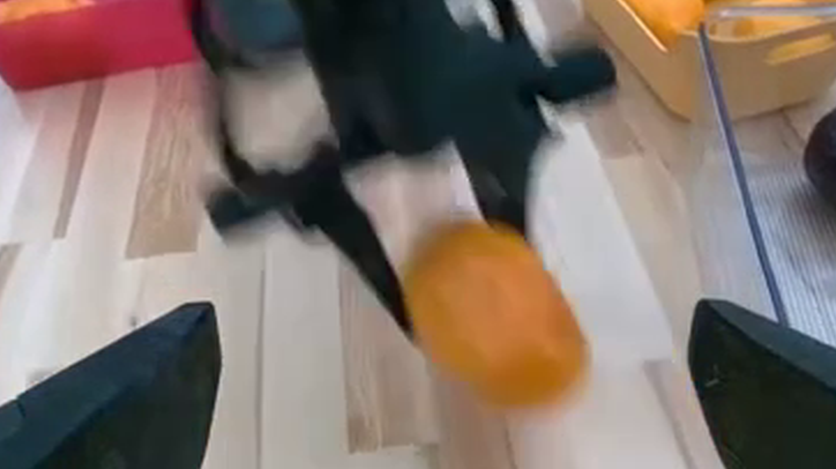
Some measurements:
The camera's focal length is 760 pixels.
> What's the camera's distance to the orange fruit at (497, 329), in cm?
approximately 30.3 cm
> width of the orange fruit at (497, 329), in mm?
approximately 60 mm
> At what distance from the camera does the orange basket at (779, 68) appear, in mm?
approximately 457 mm
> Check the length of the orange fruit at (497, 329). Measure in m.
approximately 0.087 m
